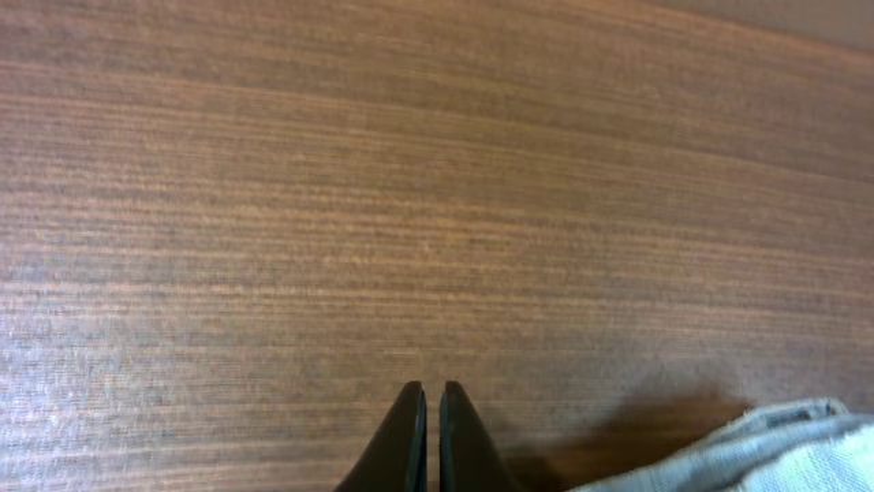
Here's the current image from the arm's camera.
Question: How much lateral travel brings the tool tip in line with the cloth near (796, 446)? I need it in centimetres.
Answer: 11.6 right

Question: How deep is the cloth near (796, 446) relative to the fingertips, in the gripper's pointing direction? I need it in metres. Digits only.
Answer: 0.028

